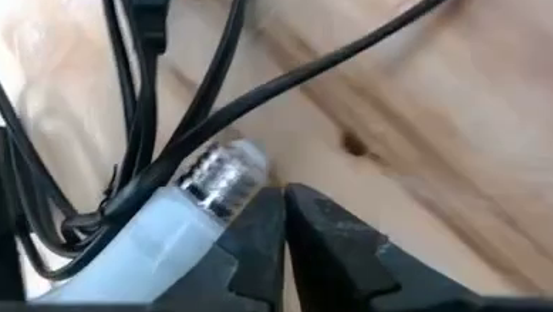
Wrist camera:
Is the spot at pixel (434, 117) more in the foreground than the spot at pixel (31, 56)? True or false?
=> true
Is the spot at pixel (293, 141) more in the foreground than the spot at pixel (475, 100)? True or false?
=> false
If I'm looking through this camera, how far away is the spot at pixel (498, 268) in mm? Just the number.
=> 116
